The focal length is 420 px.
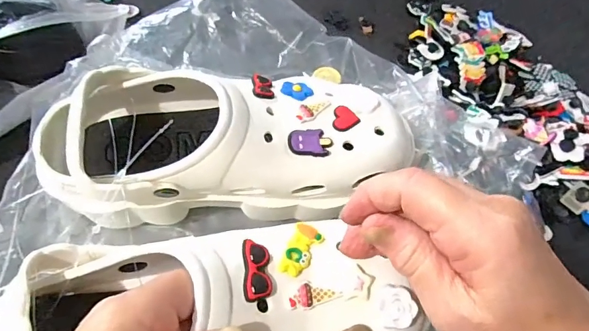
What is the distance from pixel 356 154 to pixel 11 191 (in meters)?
0.264

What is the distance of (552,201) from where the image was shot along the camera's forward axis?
1.138ft

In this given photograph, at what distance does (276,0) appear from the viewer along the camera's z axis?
0.388 m

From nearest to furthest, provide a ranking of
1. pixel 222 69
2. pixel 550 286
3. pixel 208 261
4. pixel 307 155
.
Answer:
pixel 550 286, pixel 208 261, pixel 307 155, pixel 222 69

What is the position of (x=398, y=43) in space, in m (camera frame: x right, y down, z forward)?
(0.111, -0.131, 0.449)

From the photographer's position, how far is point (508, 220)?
6.47 inches

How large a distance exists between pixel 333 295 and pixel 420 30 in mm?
326

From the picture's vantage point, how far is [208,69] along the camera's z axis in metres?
0.362

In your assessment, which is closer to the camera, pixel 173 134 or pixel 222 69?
pixel 173 134

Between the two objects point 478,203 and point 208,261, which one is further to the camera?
point 208,261

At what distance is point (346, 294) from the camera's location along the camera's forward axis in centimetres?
22.5

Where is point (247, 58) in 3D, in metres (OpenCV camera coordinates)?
(-0.042, -0.095, 0.370)

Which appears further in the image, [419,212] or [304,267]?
[304,267]

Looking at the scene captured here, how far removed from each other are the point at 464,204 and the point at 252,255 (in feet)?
0.359

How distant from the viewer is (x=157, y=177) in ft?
0.862

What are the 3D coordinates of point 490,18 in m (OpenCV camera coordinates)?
(0.220, -0.166, 0.471)

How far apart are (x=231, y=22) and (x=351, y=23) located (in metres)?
0.165

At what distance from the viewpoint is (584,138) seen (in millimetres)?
361

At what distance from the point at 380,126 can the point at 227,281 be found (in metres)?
0.150

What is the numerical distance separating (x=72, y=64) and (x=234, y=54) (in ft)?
0.449

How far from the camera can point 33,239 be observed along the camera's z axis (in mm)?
302

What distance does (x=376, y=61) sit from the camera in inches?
14.40

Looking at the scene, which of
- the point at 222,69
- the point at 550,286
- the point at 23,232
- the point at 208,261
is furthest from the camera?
the point at 222,69
